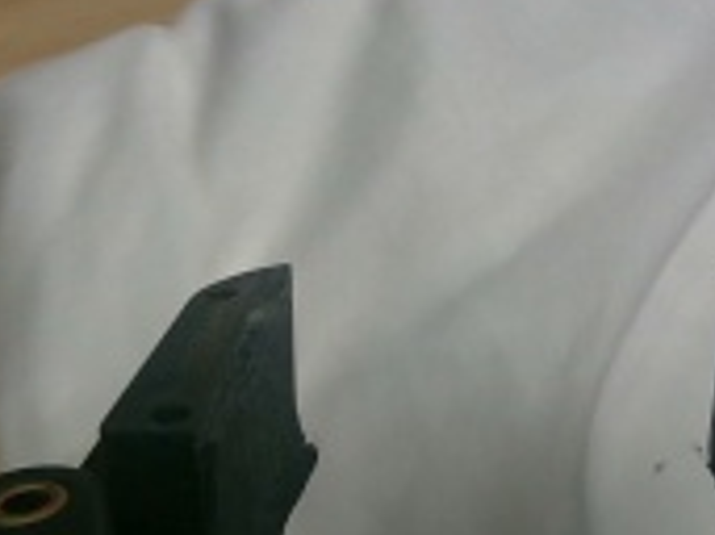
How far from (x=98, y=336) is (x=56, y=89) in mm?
65

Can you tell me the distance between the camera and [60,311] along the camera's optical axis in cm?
19.2

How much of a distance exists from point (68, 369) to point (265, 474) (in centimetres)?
10.7

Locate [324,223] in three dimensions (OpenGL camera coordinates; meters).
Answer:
(-0.007, 0.009, -0.202)

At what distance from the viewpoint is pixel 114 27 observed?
34.0 centimetres

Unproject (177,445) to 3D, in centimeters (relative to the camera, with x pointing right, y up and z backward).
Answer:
(-1.4, -1.4, -7.2)

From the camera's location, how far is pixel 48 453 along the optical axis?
7.04 inches

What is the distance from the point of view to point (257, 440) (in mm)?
87

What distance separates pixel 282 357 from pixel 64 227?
116 millimetres

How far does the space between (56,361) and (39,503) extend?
12.1 cm

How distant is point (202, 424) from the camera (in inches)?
2.89

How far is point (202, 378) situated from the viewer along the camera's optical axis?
80 mm

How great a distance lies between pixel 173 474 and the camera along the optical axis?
0.238ft

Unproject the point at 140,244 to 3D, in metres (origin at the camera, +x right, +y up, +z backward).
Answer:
(-0.046, 0.005, -0.199)

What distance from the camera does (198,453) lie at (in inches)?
2.84

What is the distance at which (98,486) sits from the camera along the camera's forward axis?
7.1 centimetres
